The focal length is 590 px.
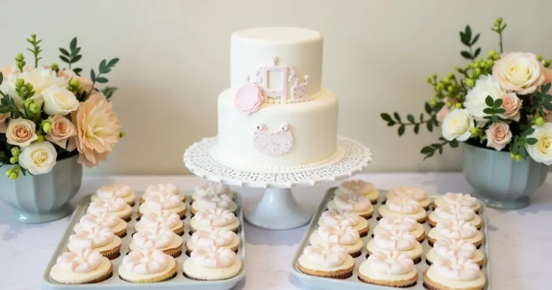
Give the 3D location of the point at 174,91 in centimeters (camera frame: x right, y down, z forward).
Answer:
(-25, -13, 147)

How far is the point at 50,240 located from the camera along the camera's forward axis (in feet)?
3.85

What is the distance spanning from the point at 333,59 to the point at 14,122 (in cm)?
74

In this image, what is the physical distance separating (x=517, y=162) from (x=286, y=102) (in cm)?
52

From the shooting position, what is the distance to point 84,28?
1.42 m

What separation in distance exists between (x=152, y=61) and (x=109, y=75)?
0.37 ft

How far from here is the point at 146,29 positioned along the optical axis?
143cm

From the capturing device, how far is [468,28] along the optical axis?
1.34 metres

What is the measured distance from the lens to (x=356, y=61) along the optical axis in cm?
146

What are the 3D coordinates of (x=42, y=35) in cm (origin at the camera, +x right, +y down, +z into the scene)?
(-56, -26, 142)

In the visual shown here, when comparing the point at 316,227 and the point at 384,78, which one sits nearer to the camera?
the point at 316,227

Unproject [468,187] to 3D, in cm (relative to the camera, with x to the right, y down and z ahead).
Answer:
(48, 11, 146)

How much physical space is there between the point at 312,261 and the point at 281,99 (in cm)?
32

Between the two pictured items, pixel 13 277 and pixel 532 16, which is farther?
pixel 532 16

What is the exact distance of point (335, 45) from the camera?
4.74 ft

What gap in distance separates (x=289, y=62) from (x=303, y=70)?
0.11 feet

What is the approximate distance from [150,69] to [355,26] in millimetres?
514

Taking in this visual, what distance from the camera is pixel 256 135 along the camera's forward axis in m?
1.12

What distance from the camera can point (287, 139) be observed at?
112cm

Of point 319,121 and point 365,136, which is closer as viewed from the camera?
point 319,121

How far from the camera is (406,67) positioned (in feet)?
4.83
